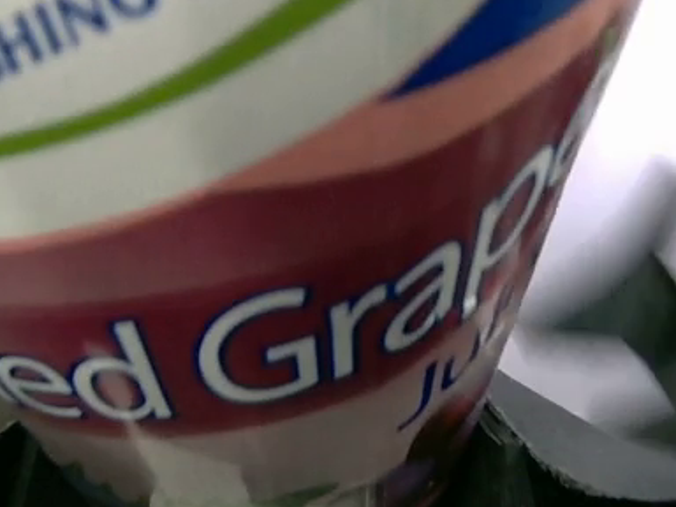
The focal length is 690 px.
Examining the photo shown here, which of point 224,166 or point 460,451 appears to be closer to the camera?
point 224,166

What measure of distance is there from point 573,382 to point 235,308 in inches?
14.73

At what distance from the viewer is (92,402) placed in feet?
0.21

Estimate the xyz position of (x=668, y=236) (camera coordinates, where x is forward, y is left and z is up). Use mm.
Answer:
(375, -178, 9)

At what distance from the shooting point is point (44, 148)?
0.04 m

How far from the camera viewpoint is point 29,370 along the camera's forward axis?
0.197 ft

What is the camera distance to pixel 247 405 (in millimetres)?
61

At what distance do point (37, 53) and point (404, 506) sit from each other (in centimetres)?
7.4

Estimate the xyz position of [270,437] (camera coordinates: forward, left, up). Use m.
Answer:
(0.065, 0.006, -0.017)

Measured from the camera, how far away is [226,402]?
0.197ft

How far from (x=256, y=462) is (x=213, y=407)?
11mm

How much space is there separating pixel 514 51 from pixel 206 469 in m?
0.05

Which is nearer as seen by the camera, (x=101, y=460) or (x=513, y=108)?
(x=513, y=108)

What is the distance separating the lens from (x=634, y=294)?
369 mm

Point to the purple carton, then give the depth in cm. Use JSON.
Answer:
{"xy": [282, 173], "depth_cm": 4.3}

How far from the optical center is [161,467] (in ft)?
0.23

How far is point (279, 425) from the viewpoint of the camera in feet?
0.21

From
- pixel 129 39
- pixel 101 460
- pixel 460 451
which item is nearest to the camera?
pixel 129 39
